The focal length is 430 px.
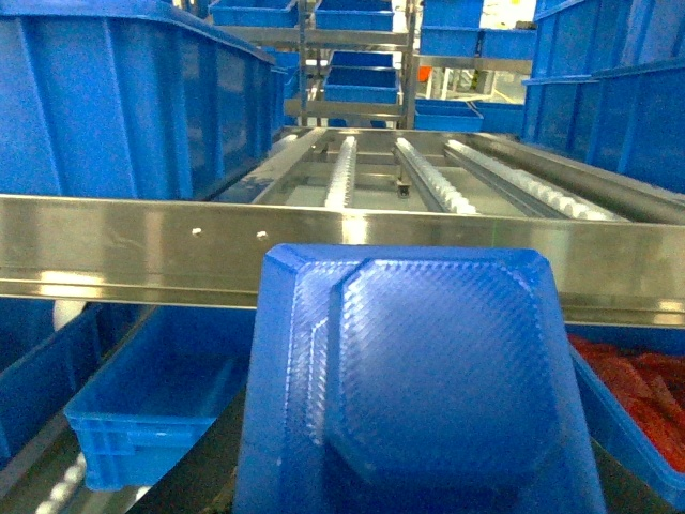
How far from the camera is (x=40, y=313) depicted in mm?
1013

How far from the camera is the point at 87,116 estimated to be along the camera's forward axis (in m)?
0.34

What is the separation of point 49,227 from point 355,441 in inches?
15.20

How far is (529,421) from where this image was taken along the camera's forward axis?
6.0 cm

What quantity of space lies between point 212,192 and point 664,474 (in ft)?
2.31

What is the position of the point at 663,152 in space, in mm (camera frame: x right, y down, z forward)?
(430, -160, 595)

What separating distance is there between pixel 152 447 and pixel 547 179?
0.81 meters

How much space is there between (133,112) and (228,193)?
101mm

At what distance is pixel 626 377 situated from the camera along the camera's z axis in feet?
3.06

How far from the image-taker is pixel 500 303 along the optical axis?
6.3 centimetres

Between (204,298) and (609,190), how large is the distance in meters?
0.55

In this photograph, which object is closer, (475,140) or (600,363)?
(600,363)

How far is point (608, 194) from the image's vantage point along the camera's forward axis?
60.6 cm

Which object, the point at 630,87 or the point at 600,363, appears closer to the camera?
the point at 630,87

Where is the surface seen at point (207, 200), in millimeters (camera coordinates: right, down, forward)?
(-151, -70, 452)

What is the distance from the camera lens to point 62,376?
901 mm

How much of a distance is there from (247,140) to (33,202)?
32.0cm

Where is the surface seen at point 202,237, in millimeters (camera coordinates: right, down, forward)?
(-125, -26, 363)

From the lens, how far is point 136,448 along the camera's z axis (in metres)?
0.69

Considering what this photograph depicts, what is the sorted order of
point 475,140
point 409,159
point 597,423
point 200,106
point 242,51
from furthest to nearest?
point 475,140 > point 409,159 > point 597,423 > point 242,51 > point 200,106

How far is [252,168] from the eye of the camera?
0.65 meters

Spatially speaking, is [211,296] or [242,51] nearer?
[211,296]

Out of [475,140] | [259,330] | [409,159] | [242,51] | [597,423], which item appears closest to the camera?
[259,330]
